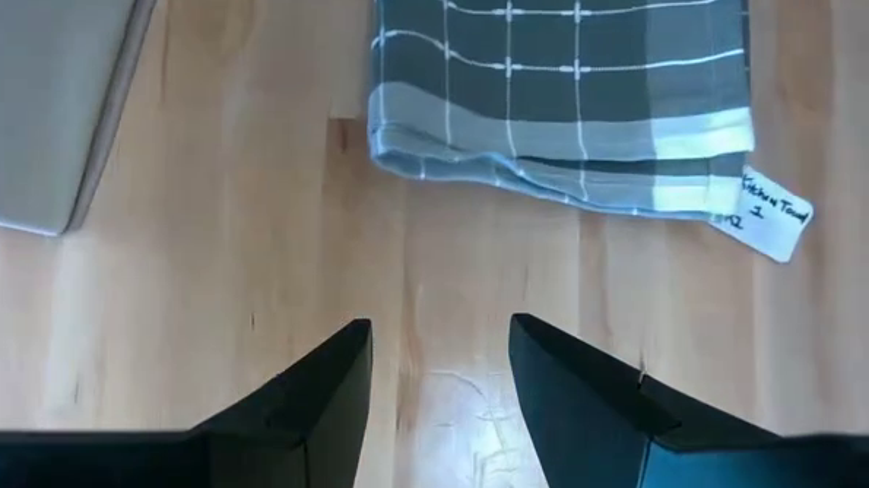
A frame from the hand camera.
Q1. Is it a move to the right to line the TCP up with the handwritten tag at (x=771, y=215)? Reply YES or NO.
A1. YES

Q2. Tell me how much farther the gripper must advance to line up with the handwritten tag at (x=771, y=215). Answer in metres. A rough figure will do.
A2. about 0.13 metres

